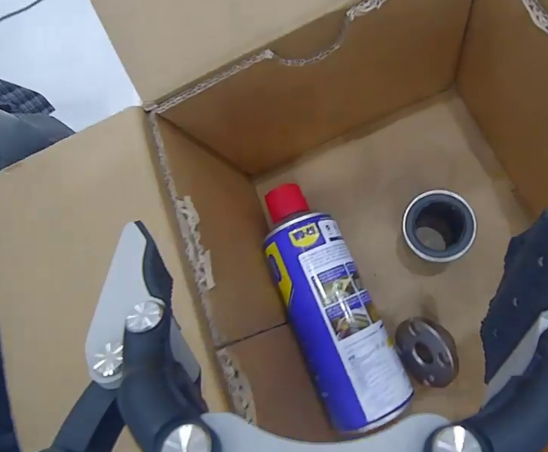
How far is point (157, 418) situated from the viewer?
0.237 ft

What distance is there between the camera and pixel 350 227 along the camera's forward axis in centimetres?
32.4

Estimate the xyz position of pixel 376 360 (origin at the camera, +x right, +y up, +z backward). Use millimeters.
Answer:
(70, -94, -247)

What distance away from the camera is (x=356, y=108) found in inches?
11.53

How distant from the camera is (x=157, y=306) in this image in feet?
0.30

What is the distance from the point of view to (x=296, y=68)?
0.743 feet

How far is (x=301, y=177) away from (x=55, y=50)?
5.053 ft

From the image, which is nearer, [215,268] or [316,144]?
[215,268]

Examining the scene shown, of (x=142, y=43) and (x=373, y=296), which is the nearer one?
(x=142, y=43)

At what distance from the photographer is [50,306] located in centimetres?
22.2

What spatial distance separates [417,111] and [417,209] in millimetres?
103

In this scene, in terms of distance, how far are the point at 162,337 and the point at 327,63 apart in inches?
7.92

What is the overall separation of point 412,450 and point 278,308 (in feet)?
0.73

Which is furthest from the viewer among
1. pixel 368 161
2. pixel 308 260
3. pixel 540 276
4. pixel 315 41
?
pixel 368 161

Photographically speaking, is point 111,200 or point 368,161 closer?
point 111,200

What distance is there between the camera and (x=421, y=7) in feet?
0.66

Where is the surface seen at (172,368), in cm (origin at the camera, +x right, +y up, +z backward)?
(-2.2, -3.1, -8.4)

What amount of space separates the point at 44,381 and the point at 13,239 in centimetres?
8.6

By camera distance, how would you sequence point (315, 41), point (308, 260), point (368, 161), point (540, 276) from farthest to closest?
point (368, 161) > point (308, 260) > point (315, 41) > point (540, 276)

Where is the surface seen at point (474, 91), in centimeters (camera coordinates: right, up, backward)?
(16.5, 11.3, -27.1)

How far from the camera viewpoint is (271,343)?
24.2 cm

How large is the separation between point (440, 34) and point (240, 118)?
0.512 feet

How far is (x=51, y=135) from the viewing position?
0.78m
